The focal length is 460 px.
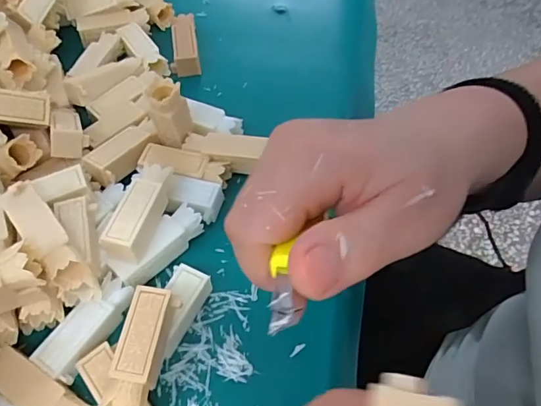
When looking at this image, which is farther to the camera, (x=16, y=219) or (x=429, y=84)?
(x=429, y=84)

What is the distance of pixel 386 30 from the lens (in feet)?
4.890

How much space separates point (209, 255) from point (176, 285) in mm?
37

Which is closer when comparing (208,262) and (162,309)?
(162,309)

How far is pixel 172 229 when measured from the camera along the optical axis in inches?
11.07

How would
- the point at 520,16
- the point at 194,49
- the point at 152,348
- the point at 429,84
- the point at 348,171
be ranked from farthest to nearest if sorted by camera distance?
the point at 520,16 > the point at 429,84 > the point at 194,49 > the point at 152,348 > the point at 348,171

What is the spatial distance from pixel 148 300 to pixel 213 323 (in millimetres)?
49

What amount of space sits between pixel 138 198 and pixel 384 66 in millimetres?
1318

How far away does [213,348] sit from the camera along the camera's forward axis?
0.261 metres

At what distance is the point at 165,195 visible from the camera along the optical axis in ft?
0.940

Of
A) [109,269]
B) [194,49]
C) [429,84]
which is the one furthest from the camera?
[429,84]

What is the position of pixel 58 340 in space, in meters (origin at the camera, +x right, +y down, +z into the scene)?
(-0.115, 0.075, 0.244)

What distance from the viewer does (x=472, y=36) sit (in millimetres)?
1500

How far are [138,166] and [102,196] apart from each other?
0.105ft

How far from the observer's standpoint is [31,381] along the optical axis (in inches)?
9.14

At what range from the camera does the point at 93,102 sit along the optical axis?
339 mm

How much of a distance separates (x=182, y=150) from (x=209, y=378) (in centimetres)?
15.1

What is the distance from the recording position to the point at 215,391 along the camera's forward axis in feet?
0.817

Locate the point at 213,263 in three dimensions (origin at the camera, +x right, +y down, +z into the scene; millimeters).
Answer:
(-37, 38, 291)

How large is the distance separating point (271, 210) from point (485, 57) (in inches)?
59.76

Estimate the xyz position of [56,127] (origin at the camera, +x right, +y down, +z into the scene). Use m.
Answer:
(-0.140, -0.050, 0.295)

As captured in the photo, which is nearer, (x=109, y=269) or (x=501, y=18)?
(x=109, y=269)

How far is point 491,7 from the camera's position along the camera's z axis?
157.0 cm
